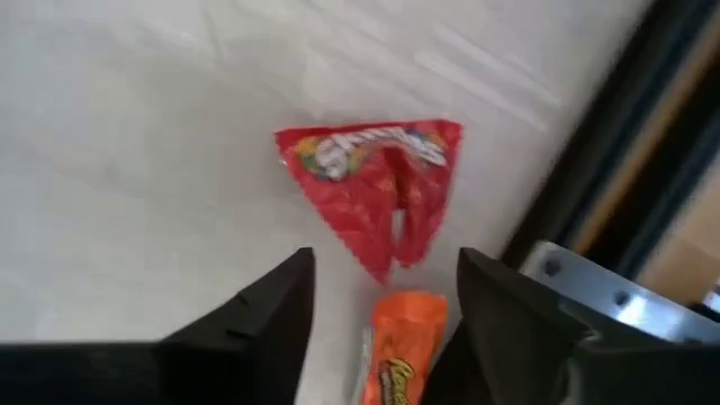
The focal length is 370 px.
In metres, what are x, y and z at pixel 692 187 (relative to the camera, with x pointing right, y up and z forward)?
(0.172, 0.008, 0.187)

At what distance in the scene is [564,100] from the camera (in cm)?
17.6

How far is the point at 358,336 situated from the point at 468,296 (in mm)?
104

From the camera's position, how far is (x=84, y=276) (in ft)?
0.471

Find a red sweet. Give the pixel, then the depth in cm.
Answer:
(377, 186), 14.1 cm

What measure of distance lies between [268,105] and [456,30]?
8.4 cm

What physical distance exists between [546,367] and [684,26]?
0.185m

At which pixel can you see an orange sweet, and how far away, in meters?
(402,360), 0.176 meters

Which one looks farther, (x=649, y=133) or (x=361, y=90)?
(x=649, y=133)

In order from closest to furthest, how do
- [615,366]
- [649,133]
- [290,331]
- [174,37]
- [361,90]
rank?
[615,366] → [290,331] → [174,37] → [361,90] → [649,133]

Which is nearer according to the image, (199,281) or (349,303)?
(199,281)

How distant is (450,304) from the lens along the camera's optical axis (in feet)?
0.636

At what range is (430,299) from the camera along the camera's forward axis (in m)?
0.175

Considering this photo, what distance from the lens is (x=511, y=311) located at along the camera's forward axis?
0.255ft

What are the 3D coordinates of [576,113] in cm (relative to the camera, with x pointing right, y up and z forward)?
(10.7, 4.4, 18.0)

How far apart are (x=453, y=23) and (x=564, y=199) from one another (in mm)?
100

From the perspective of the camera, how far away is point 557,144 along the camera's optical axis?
18.3cm

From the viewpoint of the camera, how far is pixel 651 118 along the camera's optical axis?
0.175 metres

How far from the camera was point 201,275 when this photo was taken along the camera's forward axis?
15.6 centimetres
